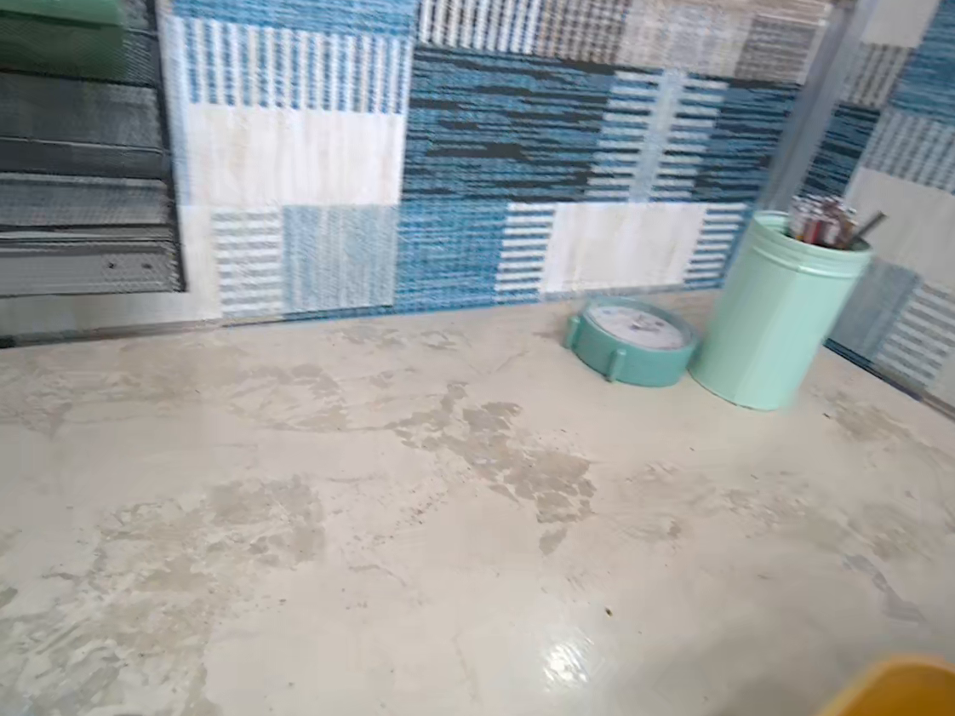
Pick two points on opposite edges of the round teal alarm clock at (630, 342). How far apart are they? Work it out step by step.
Actual span ≈ 12.2 cm
Edges: (573, 316), (686, 368)
Span in pixels = sqrt((686 - 573)^2 + (368 - 316)^2) = 124 px
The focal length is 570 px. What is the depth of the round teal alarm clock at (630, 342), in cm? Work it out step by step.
Depth = focal length * actual span / span in pixels = 570 * 12.2 / 124 = 56.1 cm
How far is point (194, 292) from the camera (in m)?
0.573
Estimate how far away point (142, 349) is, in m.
0.525
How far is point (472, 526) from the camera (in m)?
0.402
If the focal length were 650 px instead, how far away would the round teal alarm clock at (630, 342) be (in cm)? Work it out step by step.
Depth = focal length * actual span / span in pixels = 650 * 12.2 / 124 = 64.0 cm
